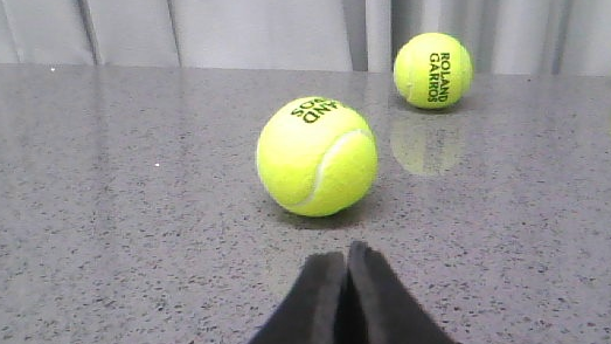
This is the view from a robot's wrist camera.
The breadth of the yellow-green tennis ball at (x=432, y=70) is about 6.9 centimetres.
